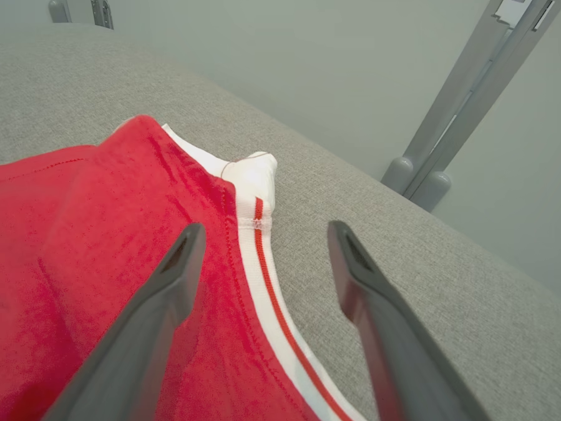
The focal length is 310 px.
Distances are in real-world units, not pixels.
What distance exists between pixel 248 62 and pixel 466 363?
66.2cm

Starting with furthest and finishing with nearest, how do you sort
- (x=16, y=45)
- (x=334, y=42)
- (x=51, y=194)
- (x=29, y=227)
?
(x=334, y=42) → (x=16, y=45) → (x=51, y=194) → (x=29, y=227)

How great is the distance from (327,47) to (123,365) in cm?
59.7

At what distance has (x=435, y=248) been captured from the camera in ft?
0.798

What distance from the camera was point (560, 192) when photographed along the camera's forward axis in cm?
44.8

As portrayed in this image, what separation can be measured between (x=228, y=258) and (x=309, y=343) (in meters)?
0.062

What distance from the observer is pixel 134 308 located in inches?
2.78

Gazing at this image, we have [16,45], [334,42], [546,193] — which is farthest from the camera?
[334,42]

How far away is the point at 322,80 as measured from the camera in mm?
584

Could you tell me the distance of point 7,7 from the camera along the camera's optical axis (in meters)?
0.707

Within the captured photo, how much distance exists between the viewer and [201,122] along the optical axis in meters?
0.284

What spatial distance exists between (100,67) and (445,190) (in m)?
0.541

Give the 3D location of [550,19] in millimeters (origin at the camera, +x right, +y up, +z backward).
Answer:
(322, 228, -376)

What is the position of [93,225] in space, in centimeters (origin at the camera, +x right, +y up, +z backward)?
(-7.6, -0.6, -11.9)

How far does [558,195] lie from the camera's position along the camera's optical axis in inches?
17.73

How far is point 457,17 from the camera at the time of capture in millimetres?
423

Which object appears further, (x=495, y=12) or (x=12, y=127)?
(x=495, y=12)

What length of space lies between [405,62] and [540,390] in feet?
1.496

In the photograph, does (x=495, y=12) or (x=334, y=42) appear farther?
(x=334, y=42)

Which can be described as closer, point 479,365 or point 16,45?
point 479,365

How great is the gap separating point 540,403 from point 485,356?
0.033 meters

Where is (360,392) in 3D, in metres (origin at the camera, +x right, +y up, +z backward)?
(0.038, -0.086, -0.149)

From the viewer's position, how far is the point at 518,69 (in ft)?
1.365
